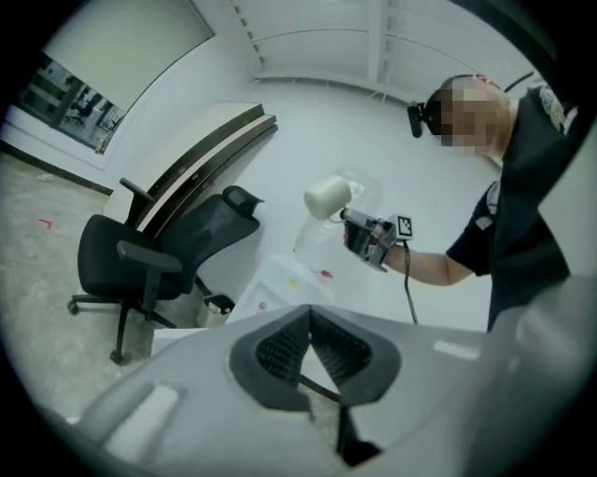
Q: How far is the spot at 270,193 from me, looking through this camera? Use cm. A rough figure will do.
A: ~107 cm
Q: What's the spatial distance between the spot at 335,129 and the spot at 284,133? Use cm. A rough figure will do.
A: ~48 cm
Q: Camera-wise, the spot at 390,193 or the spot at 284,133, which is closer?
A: the spot at 390,193
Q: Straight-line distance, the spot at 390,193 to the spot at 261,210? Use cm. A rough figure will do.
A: ~96 cm
